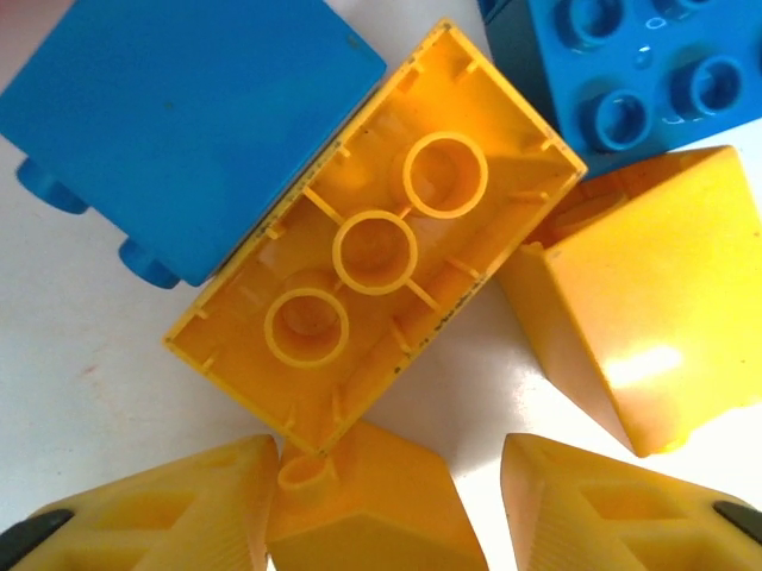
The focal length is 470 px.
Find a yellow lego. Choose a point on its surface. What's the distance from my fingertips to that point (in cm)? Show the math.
Where the fingertips would meet: at (389, 459), depth ≈ 9.4 cm
Yellow lego: at (634, 288), depth ≈ 6.8 cm
Ahead = object depth - fingertip depth = 6.8 - 9.4 = -2.6 cm
Right of the fingertips ≈ 3.5 cm
Down from the fingertips ≈ -3.4 cm
Distance = √(ahead² + right² + down²) = √((-2.6)² + 3.5² + (-3.4)²) = 5.5 cm
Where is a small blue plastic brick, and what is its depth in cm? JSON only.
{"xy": [170, 115], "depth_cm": 5.8}
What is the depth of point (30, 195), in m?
0.086
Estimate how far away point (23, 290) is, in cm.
8.9
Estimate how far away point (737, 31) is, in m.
0.074
